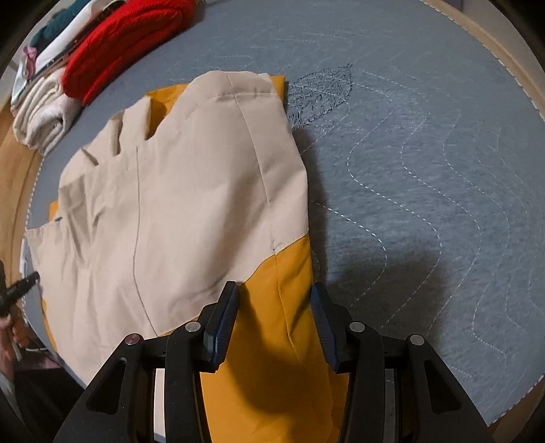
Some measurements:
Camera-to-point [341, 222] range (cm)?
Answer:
Around 16.4 centimeters.
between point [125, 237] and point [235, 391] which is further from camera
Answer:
Point [125, 237].
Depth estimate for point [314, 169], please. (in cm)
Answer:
Around 17.9 centimeters.
